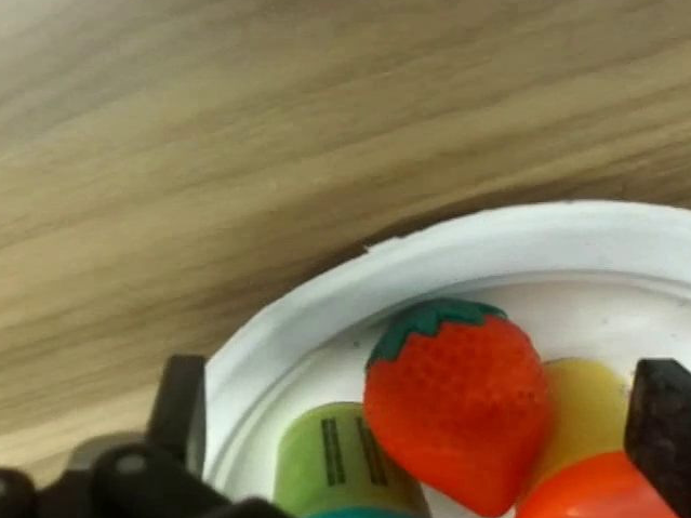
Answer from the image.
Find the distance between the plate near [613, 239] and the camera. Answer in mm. 187 mm.
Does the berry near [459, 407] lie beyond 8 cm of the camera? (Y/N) Y.
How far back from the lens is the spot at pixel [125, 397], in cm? 21.7 cm.
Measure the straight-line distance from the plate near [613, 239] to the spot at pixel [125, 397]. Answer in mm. 133 mm.
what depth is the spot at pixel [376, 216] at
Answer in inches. 7.8 in.
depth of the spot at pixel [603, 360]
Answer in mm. 219 mm.
